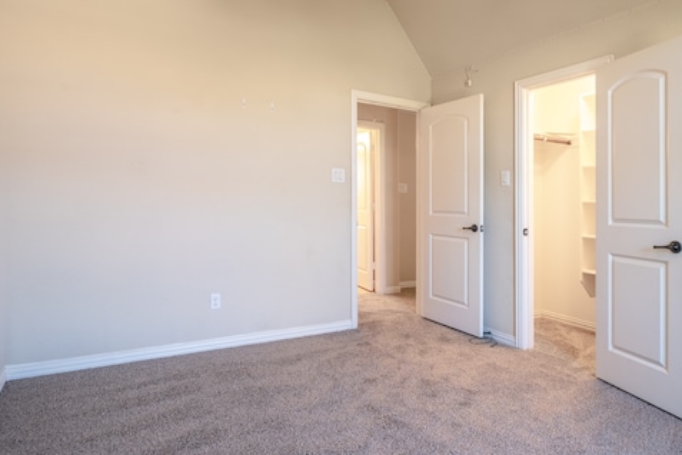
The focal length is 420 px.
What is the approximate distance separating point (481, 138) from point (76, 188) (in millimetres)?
2979

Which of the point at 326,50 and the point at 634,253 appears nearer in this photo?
the point at 634,253

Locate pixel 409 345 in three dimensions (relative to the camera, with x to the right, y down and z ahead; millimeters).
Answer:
(549, 929, 3335)

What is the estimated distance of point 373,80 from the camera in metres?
3.81

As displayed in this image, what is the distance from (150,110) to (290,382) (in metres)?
2.06

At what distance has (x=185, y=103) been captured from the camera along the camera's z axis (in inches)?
120

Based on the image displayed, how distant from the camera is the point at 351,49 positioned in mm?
3687

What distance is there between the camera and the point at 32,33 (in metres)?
2.63

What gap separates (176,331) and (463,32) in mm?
3277

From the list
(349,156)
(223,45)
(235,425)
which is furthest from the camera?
(349,156)

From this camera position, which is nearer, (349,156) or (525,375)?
(525,375)

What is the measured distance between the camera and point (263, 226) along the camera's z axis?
11.1 feet

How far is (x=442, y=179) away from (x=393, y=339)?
148cm

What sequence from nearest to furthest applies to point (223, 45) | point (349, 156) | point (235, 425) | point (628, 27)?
point (235, 425)
point (628, 27)
point (223, 45)
point (349, 156)

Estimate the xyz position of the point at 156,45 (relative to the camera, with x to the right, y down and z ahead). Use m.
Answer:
(-1.29, -1.28, 2.95)

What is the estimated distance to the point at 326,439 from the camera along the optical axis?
2004 mm

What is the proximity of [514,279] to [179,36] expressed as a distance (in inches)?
123

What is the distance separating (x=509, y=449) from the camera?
190 centimetres

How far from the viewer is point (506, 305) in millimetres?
3386

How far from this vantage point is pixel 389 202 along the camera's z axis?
5.38m

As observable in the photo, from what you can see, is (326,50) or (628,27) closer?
(628,27)

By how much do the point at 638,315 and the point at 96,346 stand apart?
3.39 meters

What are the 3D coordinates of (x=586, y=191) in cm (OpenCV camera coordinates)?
(225, -34, 375)
